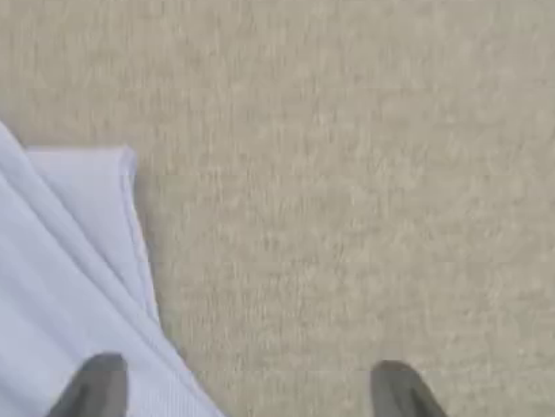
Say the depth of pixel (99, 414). 0.089 meters
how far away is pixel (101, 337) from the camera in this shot 0.170 meters
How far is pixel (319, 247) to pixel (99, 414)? 0.100 meters
